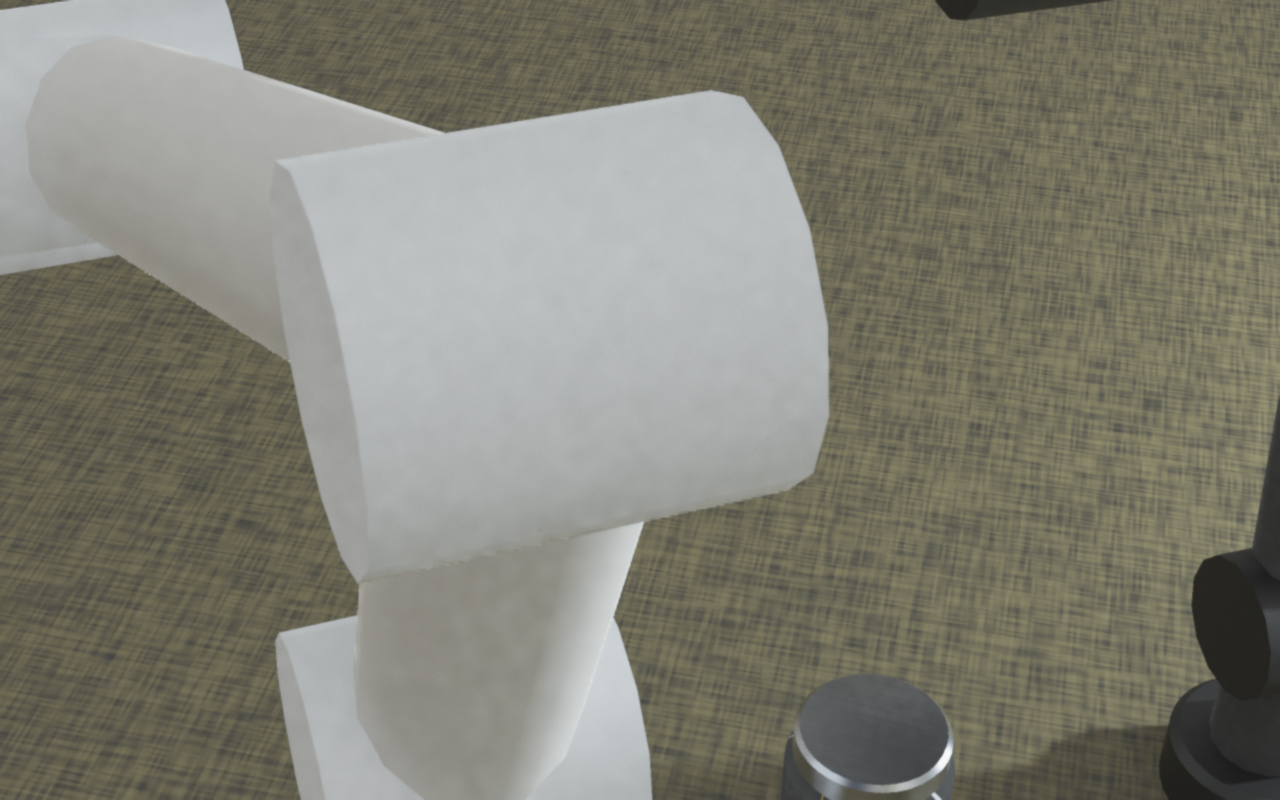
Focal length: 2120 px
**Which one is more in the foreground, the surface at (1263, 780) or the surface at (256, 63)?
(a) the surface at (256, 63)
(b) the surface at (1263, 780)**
b

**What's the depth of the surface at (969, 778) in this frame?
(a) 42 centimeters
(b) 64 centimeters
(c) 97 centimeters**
c

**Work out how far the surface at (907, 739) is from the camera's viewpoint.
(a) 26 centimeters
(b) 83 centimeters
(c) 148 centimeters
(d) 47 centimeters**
b

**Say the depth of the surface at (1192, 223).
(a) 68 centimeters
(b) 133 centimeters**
b

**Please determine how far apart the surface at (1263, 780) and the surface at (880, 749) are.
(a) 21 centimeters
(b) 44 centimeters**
a

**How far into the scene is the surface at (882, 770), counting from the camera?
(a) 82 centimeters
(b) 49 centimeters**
a

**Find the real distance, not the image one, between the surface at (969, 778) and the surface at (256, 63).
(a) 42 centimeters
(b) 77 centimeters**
b

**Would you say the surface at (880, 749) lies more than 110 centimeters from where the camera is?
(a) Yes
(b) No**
b

